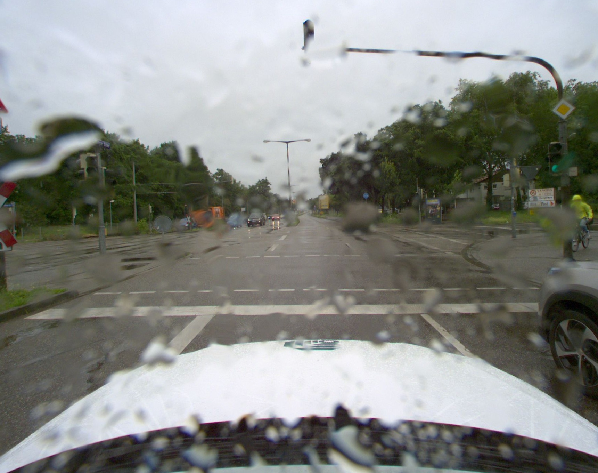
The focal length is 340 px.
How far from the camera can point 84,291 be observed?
7.10 meters

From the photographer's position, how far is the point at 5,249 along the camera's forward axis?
6494 mm

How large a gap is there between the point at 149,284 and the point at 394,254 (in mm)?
7843

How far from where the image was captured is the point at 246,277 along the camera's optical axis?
8.06 m

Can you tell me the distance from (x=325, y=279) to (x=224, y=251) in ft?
23.4

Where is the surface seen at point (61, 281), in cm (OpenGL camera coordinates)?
(-470, -86, -690)

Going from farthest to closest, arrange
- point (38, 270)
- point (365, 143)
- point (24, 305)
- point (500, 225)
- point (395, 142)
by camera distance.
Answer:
point (395, 142) > point (365, 143) > point (500, 225) > point (38, 270) > point (24, 305)

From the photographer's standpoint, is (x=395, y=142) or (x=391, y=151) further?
(x=395, y=142)

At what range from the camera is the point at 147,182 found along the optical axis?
6251cm

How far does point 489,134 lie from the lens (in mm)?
40406

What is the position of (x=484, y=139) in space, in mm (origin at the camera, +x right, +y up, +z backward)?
(22123, 11363, -38804)

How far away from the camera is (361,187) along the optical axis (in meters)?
50.8

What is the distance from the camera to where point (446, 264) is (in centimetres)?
966

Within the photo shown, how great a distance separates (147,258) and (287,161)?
29066 mm

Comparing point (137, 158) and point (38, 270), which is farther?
point (137, 158)

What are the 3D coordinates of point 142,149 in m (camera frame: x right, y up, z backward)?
(-29.64, 16.45, -63.89)

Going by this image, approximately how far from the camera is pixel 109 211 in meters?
51.2

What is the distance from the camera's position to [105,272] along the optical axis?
9.48m

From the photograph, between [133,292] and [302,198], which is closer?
[133,292]

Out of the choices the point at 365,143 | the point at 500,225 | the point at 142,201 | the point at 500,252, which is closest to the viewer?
the point at 500,252

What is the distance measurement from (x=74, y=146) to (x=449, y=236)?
2080 inches

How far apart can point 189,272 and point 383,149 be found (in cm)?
3857

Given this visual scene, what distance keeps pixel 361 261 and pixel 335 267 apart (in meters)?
1.40
